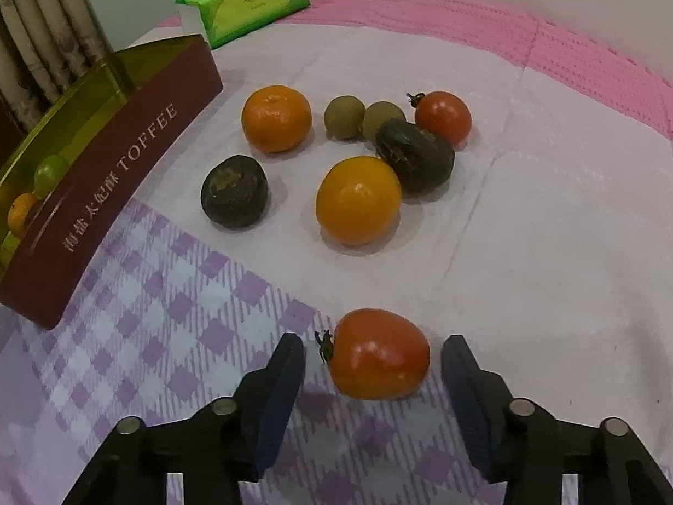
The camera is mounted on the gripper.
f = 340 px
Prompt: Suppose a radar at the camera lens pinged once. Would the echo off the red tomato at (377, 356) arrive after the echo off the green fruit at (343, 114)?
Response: no

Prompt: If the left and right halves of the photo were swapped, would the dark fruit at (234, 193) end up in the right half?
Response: yes

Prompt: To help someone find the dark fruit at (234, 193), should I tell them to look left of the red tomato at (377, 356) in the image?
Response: yes

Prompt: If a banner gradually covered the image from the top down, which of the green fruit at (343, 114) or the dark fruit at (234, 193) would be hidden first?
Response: the green fruit

